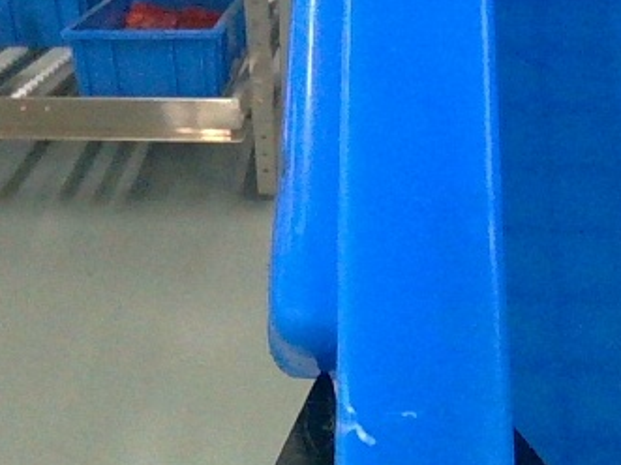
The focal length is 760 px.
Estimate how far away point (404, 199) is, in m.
0.07
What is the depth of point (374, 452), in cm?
6.3
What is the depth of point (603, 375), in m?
0.22
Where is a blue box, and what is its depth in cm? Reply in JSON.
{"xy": [119, 60], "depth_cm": 168.3}
